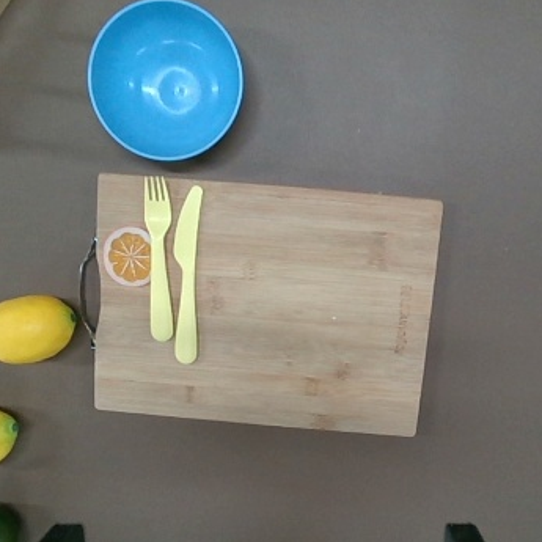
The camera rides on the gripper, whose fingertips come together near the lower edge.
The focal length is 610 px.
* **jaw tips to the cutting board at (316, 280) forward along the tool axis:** 43.2 cm.
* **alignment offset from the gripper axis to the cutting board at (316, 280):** Right 2.1 cm; up 5.0 cm.
